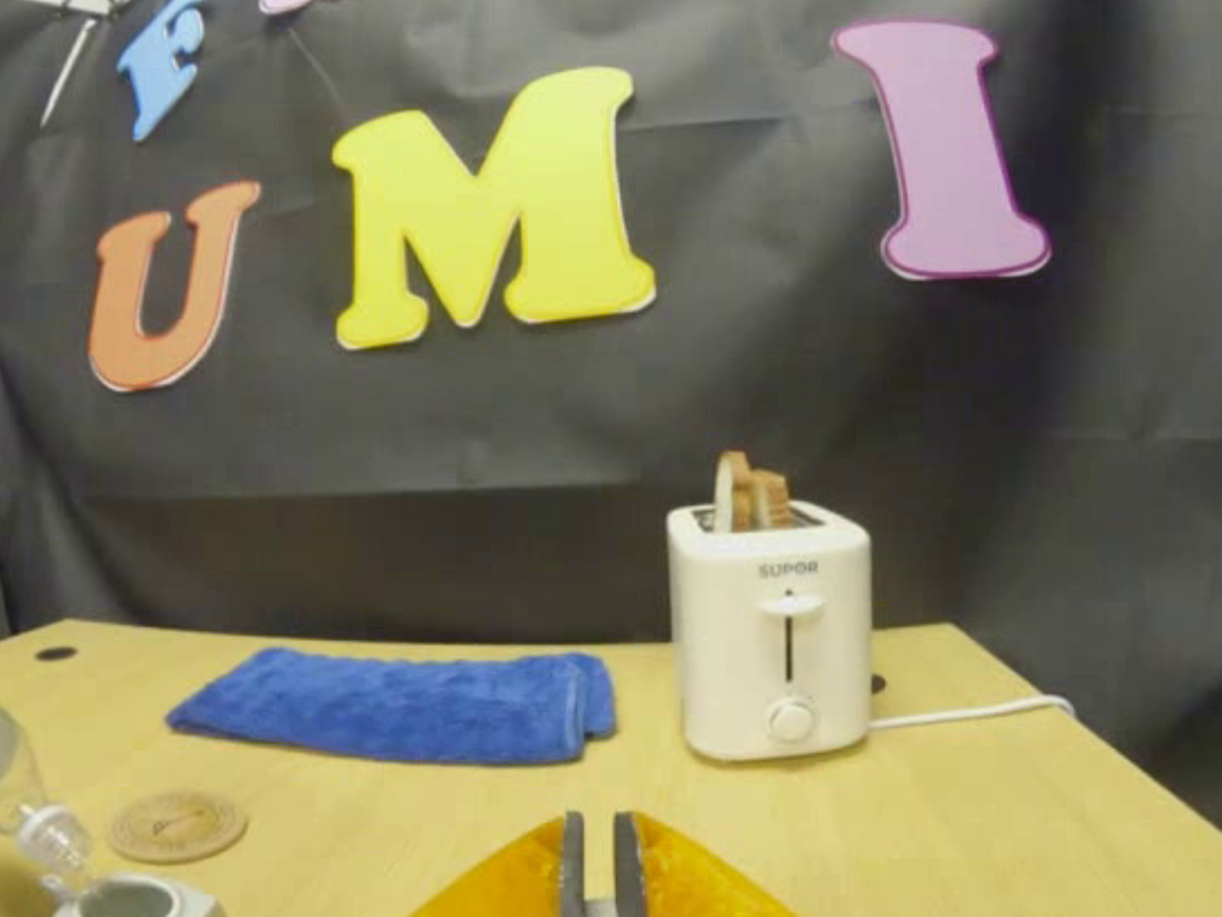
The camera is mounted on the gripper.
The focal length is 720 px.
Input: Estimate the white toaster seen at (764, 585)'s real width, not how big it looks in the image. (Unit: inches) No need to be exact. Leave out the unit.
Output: 5
